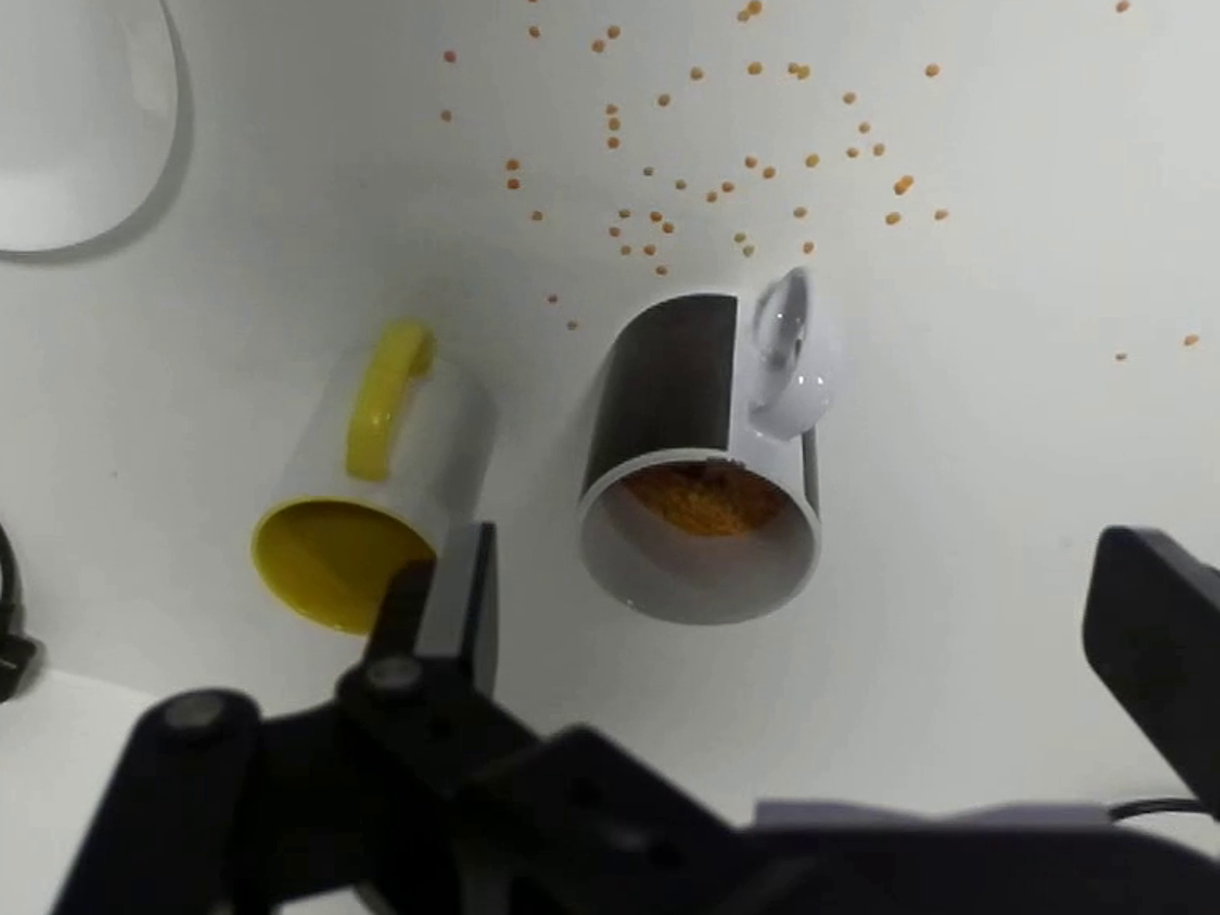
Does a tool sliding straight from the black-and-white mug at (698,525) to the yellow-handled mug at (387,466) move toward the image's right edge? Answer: no
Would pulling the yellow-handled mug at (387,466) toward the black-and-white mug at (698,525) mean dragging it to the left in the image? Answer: no
